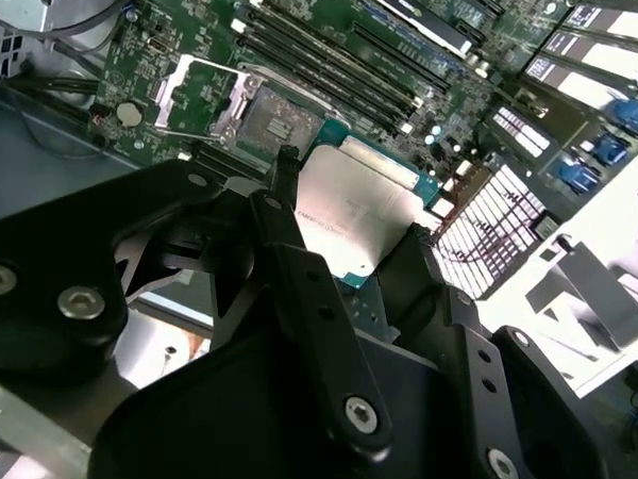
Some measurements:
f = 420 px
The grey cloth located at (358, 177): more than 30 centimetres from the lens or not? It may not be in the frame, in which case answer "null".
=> null
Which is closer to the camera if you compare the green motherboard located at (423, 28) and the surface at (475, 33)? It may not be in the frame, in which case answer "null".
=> The green motherboard located at (423, 28).
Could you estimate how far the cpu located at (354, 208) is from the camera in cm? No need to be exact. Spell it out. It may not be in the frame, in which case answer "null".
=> Fourteen centimetres.
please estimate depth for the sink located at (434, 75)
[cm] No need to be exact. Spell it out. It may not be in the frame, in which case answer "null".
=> null
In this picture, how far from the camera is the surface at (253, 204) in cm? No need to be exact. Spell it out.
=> Eleven centimetres.
